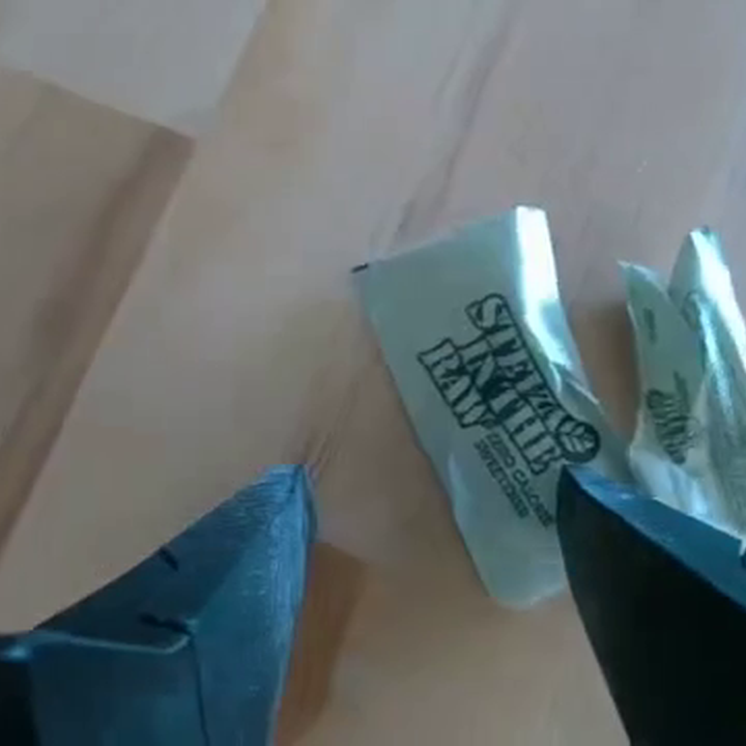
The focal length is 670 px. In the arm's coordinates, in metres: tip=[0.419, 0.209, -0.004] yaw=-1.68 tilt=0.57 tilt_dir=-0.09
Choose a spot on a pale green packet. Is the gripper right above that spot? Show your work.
Pale green packet: at (726, 456)
Going straight down, the gripper lands at: (442, 490)
Offset right in the picture ≈ 0.047 m
Offset up in the picture ≈ 0.006 m
Picture right, in the arm's axes = (cos(yaw), sin(yaw)) = (cos(-1.68), sin(-1.68)) = (-0.109, -0.994)
Picture up, in the arm's axes = (-sin(yaw), cos(yaw)) = (0.994, -0.109)
Move = offset right × picture right + offset up × picture up = 0.047 × (-0.109, -0.994) + 0.006 × (0.994, -0.109) = (0.001, -0.047) m
Goal = tip + move = (0.419, 0.209) + (0.001, -0.047) = (0.420, 0.162) m
Length of the move = √(0.001² + (-0.047)²) = 0.047 m
Lined up (within 0.02 m)? 0.047 ≥ 0.02, so no
